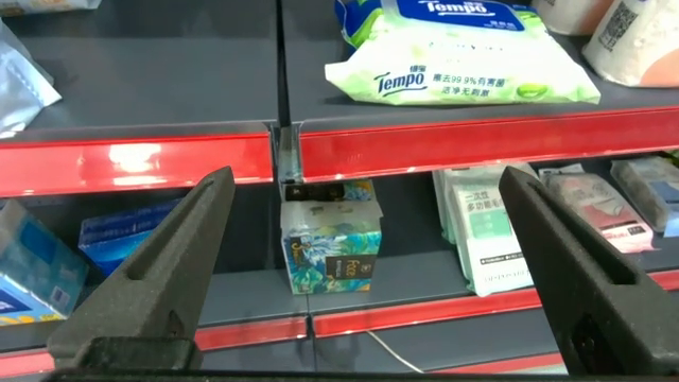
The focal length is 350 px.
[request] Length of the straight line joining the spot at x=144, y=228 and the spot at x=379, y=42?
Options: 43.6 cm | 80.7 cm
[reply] 43.6 cm
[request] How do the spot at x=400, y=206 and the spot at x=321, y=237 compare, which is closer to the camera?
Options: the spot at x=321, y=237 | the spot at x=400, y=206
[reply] the spot at x=321, y=237
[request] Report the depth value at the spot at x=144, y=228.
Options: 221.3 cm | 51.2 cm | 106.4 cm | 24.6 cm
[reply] 51.2 cm
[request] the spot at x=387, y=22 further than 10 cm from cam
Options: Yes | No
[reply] Yes
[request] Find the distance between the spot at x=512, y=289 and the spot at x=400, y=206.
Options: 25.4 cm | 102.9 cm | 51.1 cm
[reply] 25.4 cm
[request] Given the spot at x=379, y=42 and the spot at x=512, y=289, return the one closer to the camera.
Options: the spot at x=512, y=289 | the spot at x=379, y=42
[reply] the spot at x=379, y=42
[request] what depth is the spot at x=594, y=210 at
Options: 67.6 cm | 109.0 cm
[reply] 67.6 cm
